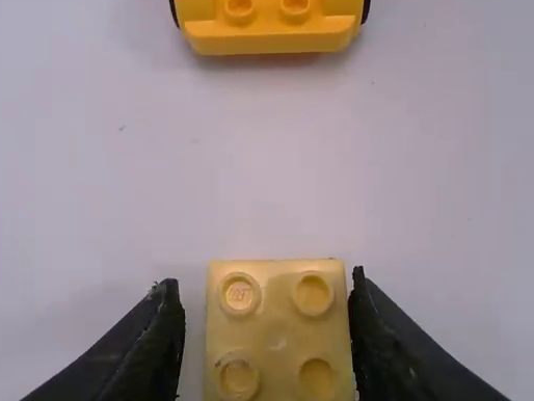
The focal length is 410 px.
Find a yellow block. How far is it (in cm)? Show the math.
Pixel: (277, 339)
Endpoints: (207, 330), (348, 330)
Span in pixels = 348 − 207 = 141 px
Actual span ≈ 3.1 cm
Distance = focal length × actual span ÷ span in pixels = 410 × 3.1 ÷ 141 = 9.0 cm
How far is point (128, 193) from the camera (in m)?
0.123
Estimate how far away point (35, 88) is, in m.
0.140
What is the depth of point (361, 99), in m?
0.129
